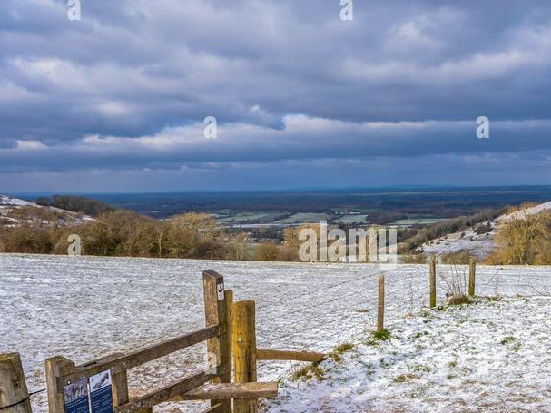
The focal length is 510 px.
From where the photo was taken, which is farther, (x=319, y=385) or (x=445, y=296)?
(x=445, y=296)

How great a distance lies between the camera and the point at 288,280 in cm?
2699

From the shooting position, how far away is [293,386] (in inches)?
365

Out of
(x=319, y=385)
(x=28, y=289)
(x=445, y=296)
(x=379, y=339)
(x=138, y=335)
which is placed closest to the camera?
(x=319, y=385)

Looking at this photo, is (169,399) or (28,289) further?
(28,289)

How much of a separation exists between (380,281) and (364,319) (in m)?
3.70

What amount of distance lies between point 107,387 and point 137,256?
40.4 meters

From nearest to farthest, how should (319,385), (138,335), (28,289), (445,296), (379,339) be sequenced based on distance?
(319,385), (379,339), (138,335), (445,296), (28,289)

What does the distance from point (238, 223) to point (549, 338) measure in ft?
222

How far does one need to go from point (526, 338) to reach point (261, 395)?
7935 millimetres

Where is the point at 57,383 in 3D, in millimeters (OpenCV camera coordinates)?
(-2020, 1692, 4964)

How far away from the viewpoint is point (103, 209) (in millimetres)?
69437

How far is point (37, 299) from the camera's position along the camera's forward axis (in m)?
20.5

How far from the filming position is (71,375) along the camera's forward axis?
16.6 ft

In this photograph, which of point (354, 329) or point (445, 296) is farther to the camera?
point (445, 296)

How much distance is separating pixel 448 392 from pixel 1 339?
456 inches

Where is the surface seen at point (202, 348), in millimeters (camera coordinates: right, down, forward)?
(-1802, 3655, 13077)

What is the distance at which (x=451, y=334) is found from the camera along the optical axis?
1192 centimetres

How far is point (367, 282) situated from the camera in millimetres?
25038

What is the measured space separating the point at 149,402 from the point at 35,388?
5605 millimetres

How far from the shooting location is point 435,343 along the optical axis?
11.3 metres

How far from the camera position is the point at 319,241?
4797 centimetres

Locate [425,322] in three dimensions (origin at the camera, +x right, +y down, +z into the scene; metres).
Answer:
(4.08, 3.15, 13.21)
